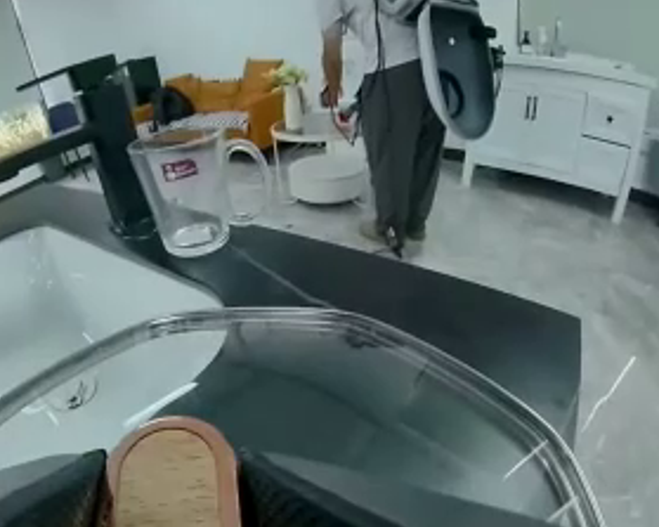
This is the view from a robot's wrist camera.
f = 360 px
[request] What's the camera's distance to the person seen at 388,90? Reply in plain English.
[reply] The person seen at 388,90 is at a depth of 131.2 cm.
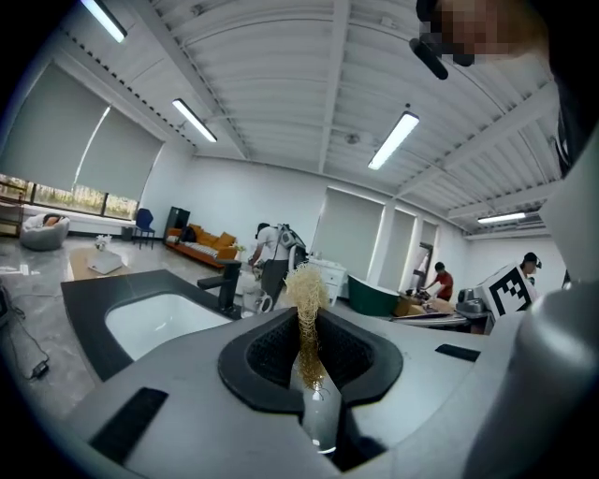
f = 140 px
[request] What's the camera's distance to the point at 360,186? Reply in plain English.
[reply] The point at 360,186 is at a depth of 327.8 cm.
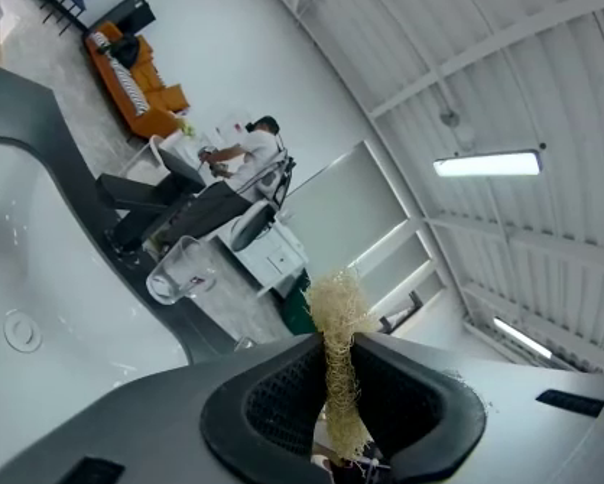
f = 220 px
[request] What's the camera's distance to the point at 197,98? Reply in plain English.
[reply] The point at 197,98 is at a depth of 248.3 cm.
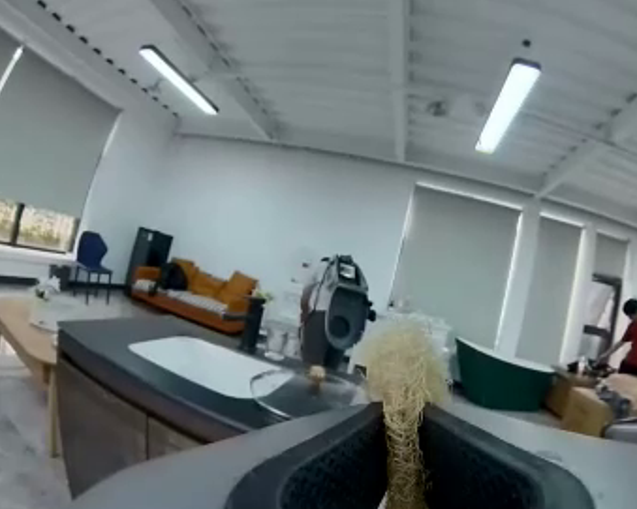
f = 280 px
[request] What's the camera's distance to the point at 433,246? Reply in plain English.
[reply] The point at 433,246 is at a depth of 348.2 cm.
